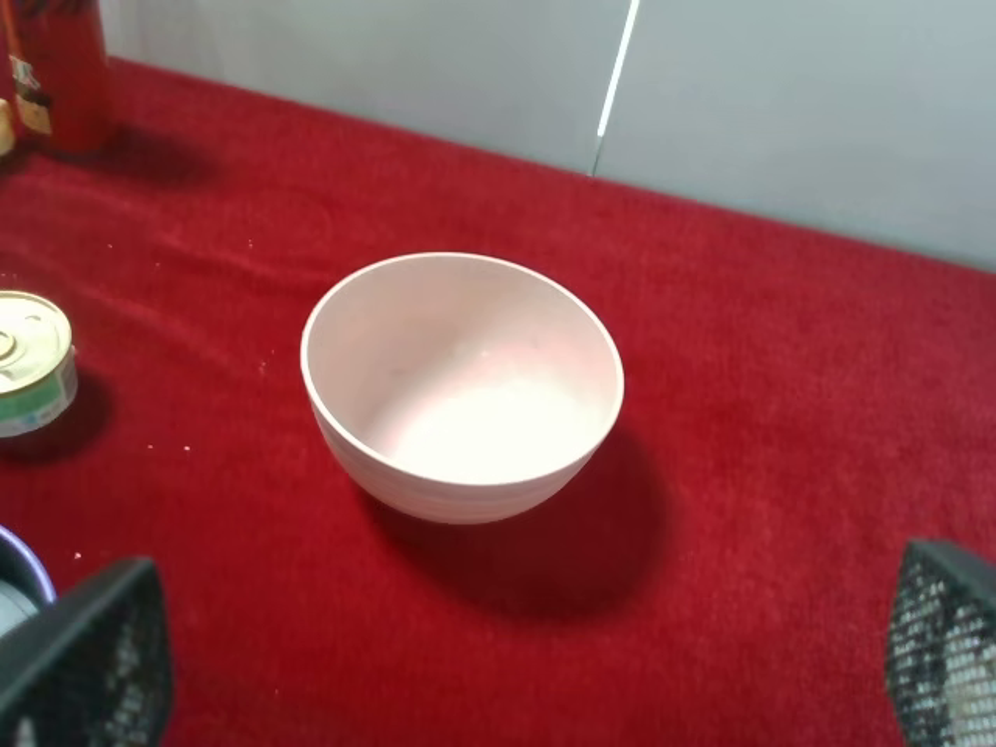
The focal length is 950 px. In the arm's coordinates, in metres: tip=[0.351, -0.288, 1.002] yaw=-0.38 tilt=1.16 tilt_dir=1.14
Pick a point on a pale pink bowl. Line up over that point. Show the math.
Pale pink bowl: at (462, 385)
Where the gripper would land: below the image
Offset right in the image ≈ 0.022 m
Offset up in the image ≈ 0.280 m
Image right, in the arm's axes = (cos(yaw), sin(yaw)) = (cos(-0.38), sin(-0.38)) = (0.929, -0.371)
Image up, in the arm's axes = (-sin(yaw), cos(yaw)) = (0.371, 0.929)
Move = offset right × image right + offset up × image up = 0.022 × (0.929, -0.371) + 0.280 × (0.371, 0.929) = (0.124, 0.252) m
Goal = tip + move = (0.351, -0.288) + (0.124, 0.252) = (0.475, -0.036) m
Distance to move = √(0.124² + 0.252²) = 0.281 m
Lined up already (within 0.02 m)? 0.281 ≥ 0.02, so no
